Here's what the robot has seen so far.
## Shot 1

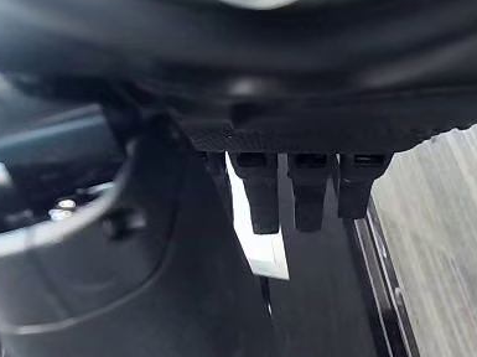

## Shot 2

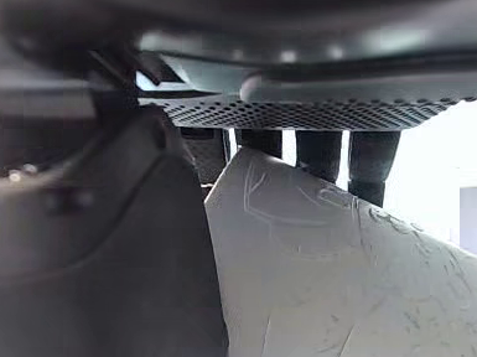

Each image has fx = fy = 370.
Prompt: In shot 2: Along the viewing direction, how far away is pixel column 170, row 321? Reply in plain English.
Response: Close to 6.7 cm.

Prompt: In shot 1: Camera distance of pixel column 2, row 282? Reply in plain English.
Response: The camera is 5.7 cm from pixel column 2, row 282.

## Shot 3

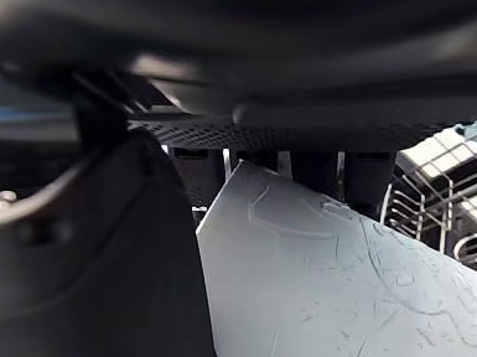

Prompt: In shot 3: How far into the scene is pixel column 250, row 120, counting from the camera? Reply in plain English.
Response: Approximately 6.7 cm.

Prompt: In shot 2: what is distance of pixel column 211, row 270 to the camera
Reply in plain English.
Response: Its depth is about 7.8 cm.

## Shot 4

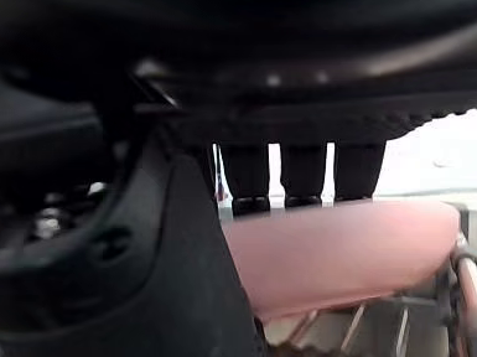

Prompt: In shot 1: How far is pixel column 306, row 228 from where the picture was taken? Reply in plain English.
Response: Roughly 16.0 cm from the viewpoint.

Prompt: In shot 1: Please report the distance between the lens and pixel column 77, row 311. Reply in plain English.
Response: I'd say 5.9 cm.

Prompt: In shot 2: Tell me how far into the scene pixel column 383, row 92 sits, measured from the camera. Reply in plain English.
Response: About 5.9 cm.

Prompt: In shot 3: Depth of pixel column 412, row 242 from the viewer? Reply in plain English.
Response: Roughly 10.1 cm.

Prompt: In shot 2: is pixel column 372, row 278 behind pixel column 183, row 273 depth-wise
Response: Yes.

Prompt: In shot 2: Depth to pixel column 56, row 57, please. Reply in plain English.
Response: Roughly 5.5 cm.

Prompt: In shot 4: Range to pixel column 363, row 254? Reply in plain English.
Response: Depth: 9.6 cm.

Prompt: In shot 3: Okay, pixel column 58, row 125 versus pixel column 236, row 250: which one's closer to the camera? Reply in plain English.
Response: Should be pixel column 58, row 125.

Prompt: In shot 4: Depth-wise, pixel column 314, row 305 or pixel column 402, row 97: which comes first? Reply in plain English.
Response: The closer one is pixel column 402, row 97.

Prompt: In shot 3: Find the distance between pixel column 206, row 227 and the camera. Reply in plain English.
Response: Roughly 9.7 cm from the viewpoint.

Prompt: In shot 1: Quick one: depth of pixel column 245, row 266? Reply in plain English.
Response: About 7.6 cm from the camera.

